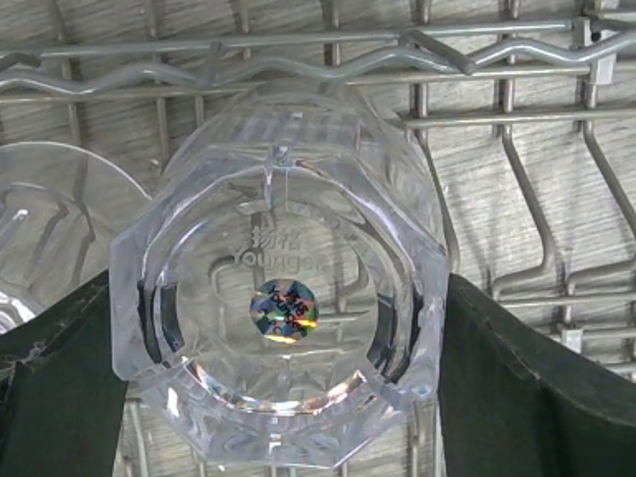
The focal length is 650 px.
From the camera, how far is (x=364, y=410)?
0.127 metres

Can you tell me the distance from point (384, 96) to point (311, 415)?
0.125m

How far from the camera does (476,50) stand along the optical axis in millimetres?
214

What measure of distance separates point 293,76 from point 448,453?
0.434 feet

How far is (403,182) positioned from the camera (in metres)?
0.134

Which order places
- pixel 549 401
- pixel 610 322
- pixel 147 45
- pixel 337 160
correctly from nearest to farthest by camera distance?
pixel 549 401, pixel 337 160, pixel 147 45, pixel 610 322

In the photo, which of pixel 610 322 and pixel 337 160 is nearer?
pixel 337 160

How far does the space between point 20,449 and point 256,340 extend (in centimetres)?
5.5

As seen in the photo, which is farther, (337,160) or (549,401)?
(337,160)

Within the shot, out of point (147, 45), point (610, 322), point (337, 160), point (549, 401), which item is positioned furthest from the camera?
point (610, 322)

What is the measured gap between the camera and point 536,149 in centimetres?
23.0

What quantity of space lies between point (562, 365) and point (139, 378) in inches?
2.98

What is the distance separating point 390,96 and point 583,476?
0.165 meters

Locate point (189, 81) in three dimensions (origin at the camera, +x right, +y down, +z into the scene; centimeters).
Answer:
(-4.2, -5.1, 20.8)

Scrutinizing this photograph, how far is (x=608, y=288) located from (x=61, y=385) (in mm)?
217

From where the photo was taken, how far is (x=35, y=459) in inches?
3.39

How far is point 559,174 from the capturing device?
0.234m

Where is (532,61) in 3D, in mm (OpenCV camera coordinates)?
(72, -59, 217)

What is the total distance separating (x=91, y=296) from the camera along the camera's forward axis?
12.2 centimetres

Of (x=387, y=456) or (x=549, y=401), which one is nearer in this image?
(x=549, y=401)

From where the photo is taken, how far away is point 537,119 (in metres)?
0.222

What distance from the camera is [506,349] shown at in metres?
0.100

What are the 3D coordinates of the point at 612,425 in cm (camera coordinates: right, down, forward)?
(3.0, 1.9, 6.7)
